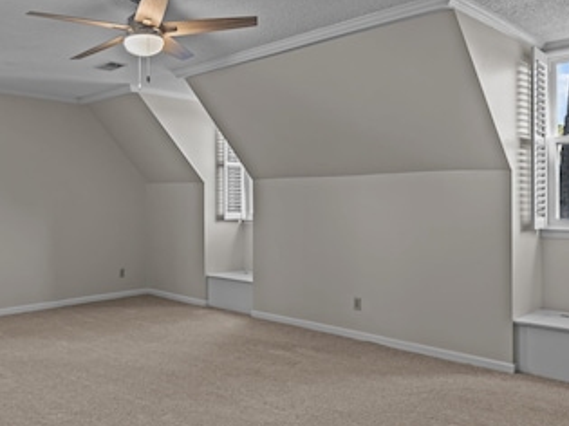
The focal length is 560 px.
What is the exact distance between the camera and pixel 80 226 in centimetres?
648

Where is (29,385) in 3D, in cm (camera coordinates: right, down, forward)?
(-174, 118, 361)

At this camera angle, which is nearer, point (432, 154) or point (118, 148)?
point (432, 154)

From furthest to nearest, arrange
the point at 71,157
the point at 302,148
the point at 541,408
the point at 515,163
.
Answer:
the point at 71,157, the point at 302,148, the point at 515,163, the point at 541,408

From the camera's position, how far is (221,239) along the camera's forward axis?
22.2ft

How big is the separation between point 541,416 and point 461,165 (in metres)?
1.87

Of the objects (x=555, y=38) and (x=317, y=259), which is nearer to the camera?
(x=555, y=38)

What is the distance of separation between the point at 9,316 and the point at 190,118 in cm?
301

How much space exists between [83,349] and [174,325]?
3.68 ft

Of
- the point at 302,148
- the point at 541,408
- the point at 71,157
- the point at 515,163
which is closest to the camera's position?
the point at 541,408

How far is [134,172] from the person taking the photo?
7161mm

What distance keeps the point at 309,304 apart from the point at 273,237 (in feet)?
2.50

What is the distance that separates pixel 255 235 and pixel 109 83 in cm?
224

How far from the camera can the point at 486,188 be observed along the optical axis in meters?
4.54

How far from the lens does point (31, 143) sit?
5.96m

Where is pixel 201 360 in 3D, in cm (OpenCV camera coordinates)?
(-67, 115, 437)

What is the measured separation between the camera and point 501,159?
14.5 ft

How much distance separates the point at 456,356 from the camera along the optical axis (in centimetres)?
466

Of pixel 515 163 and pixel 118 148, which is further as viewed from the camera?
pixel 118 148

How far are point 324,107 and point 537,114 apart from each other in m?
1.59

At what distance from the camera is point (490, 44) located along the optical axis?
408 centimetres

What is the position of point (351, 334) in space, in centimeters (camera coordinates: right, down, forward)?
(56, 109, 525)

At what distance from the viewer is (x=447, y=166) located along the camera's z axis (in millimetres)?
4702
